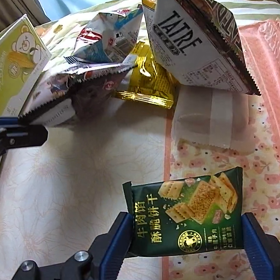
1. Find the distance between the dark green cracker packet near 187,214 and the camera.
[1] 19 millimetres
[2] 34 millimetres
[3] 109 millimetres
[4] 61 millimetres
[3] 109 millimetres
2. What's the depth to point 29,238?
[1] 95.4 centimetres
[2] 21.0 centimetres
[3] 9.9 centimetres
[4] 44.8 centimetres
[2] 21.0 centimetres
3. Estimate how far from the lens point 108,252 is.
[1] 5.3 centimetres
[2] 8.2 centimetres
[2] 8.2 centimetres
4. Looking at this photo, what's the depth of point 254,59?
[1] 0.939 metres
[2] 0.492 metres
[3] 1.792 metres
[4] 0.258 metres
[4] 0.258 metres
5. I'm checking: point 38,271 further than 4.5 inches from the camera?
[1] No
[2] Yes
[1] No
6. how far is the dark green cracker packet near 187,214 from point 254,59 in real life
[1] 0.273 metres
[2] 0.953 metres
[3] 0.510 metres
[1] 0.273 metres
